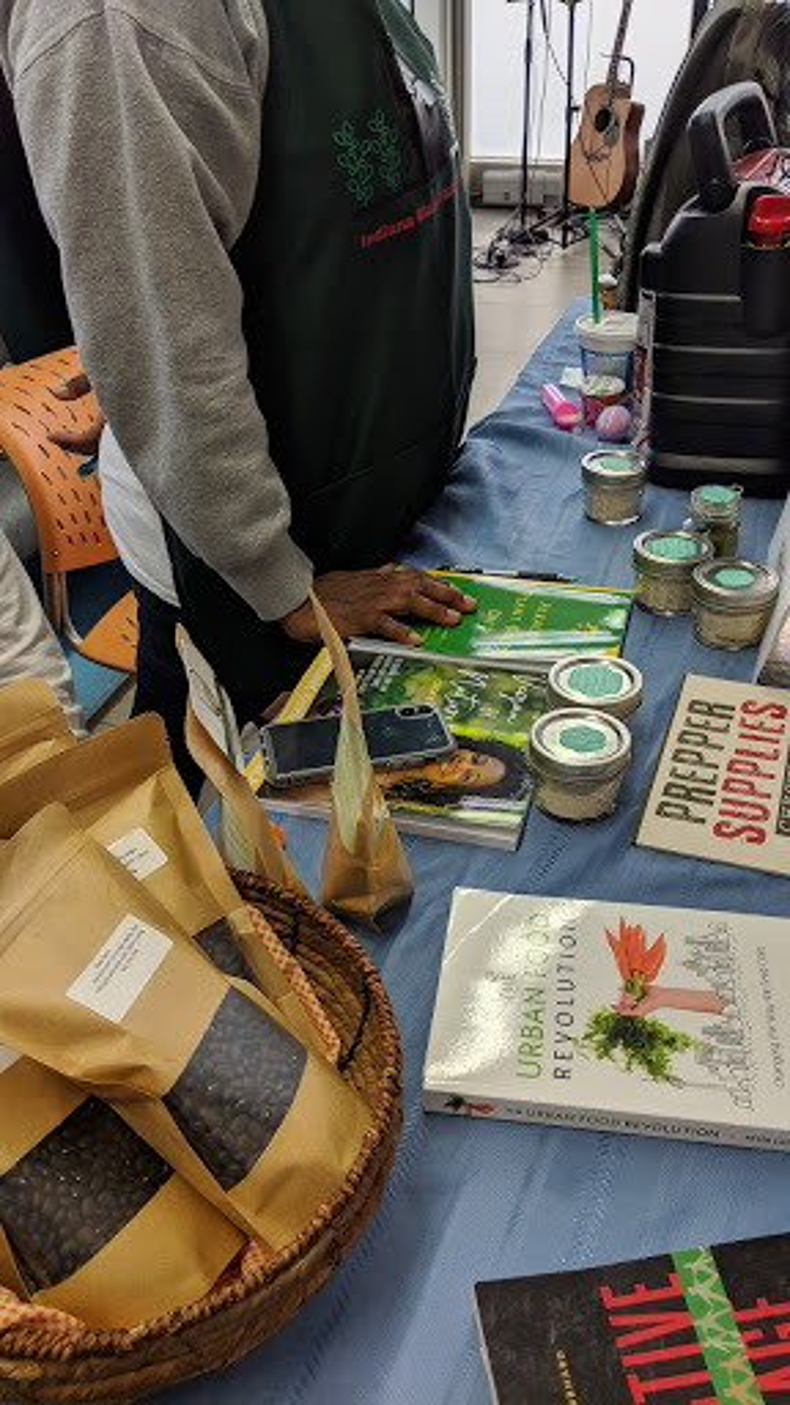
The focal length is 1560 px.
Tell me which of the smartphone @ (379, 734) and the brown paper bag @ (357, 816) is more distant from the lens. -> smartphone
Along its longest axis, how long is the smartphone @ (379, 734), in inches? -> 5.3
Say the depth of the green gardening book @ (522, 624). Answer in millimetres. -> 1281
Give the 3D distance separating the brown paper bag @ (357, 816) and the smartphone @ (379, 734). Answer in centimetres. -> 18.6
